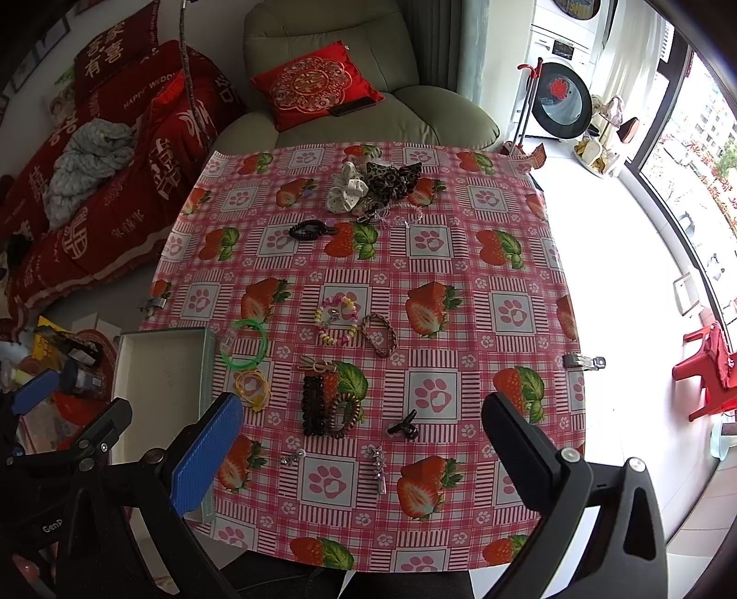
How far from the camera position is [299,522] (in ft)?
0.955

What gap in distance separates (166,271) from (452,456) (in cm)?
59.6

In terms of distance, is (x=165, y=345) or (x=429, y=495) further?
(x=165, y=345)

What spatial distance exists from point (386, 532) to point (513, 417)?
306 millimetres

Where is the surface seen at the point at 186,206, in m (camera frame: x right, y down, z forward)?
(-0.393, -0.243, 0.516)

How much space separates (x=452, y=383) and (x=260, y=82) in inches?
48.87

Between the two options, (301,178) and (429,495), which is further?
(301,178)

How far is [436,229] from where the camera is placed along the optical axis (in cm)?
45.3

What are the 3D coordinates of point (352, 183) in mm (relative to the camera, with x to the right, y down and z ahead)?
(-16, -227, 452)

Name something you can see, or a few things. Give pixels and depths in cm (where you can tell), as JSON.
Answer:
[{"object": "window", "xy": [691, 194]}, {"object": "star clip", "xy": [380, 468], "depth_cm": 31.2}]

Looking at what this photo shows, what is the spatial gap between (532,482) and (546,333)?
1.251 feet

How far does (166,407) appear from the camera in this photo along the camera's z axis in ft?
1.161

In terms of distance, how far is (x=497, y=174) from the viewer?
51.1cm

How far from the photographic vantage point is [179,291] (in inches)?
17.65

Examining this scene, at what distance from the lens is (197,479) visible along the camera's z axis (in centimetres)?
7.1

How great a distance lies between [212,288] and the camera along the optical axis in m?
0.441

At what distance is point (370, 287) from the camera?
1.375 feet
